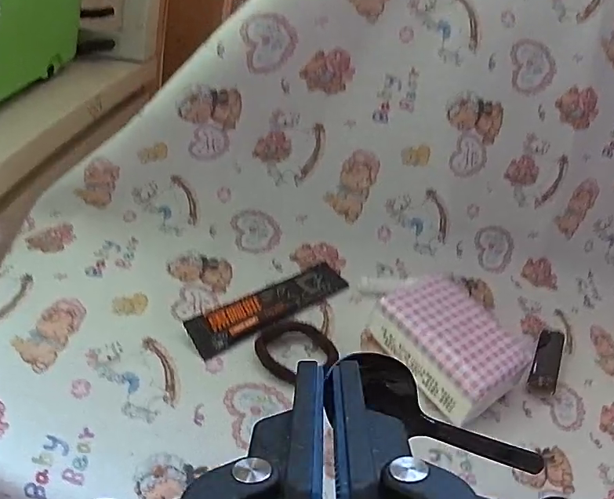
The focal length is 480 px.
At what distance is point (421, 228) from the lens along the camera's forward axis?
1.054 ft

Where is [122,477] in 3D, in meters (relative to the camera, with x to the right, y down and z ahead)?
(-0.073, 0.089, 0.165)

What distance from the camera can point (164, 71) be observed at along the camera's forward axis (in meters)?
0.627

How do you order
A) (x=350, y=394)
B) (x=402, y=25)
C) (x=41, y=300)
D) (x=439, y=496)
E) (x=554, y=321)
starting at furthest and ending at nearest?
1. (x=554, y=321)
2. (x=402, y=25)
3. (x=41, y=300)
4. (x=350, y=394)
5. (x=439, y=496)

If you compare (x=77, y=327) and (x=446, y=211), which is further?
(x=446, y=211)

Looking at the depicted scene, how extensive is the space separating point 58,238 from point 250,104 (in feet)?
0.461

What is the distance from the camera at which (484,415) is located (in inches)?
8.75

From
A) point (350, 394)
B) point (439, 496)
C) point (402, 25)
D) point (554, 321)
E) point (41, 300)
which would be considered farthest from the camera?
point (554, 321)

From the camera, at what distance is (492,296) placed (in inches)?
11.81

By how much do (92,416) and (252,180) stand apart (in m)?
0.181

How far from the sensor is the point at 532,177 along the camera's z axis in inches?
11.80

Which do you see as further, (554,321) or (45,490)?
(554,321)

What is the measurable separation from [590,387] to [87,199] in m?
0.340

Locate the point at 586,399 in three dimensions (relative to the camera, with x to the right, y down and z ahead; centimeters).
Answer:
(16.4, 8.9, 23.9)

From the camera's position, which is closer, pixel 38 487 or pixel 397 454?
pixel 397 454

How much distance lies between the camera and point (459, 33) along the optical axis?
259 mm

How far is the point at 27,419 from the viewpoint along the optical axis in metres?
0.172

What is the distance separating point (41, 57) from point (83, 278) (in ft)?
0.801

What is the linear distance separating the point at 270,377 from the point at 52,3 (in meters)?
0.358

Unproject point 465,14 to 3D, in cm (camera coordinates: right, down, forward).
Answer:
(9.4, -14.1, 25.4)

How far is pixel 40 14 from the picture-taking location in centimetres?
32.5

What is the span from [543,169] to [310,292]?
0.588 ft

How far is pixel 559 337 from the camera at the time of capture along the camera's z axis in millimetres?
260
